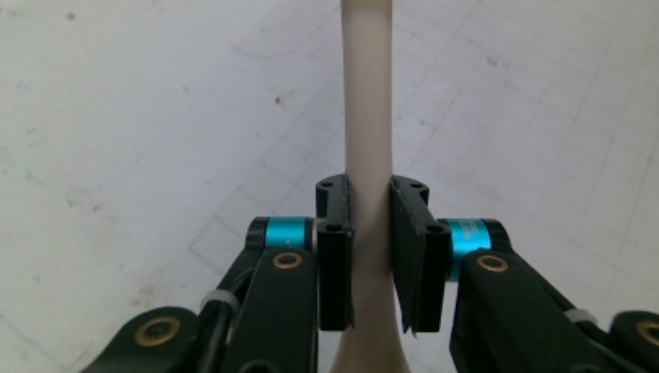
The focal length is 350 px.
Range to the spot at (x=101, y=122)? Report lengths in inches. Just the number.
8.1
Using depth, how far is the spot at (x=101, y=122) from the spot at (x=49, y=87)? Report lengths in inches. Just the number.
1.7
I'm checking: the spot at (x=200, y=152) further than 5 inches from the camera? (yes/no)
yes
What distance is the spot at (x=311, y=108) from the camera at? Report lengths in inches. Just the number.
8.5
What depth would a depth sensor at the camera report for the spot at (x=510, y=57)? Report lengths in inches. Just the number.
9.4
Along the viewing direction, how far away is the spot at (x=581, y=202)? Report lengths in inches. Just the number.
7.8
